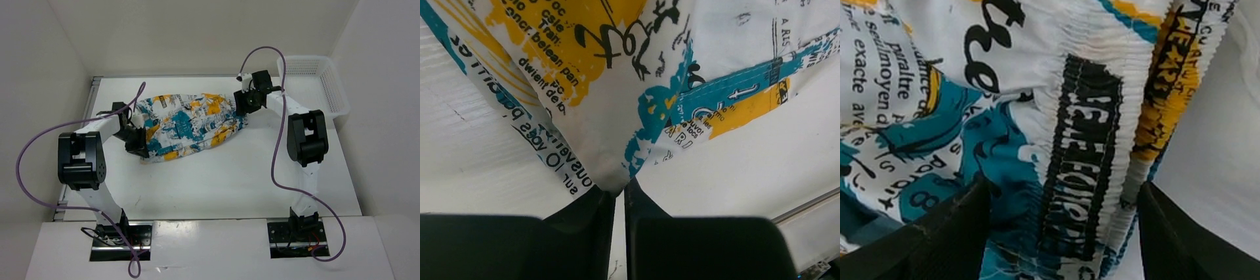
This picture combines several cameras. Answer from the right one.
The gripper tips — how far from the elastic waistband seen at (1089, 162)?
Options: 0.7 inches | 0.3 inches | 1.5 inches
0.7 inches
